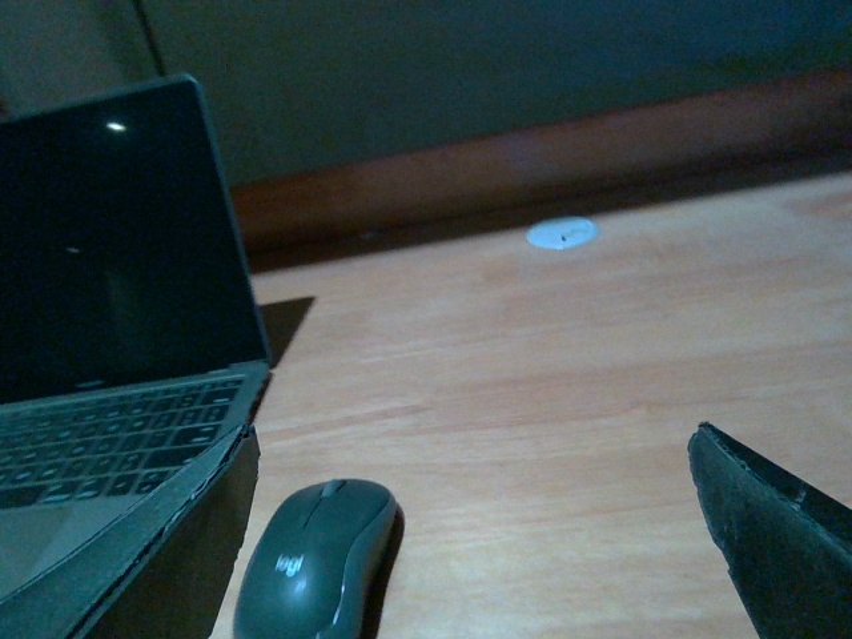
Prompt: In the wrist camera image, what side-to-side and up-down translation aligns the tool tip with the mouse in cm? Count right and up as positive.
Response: (-5, -11)

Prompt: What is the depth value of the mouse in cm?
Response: 21

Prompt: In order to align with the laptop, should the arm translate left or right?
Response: left

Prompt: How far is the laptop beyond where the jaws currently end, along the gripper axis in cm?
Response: 18

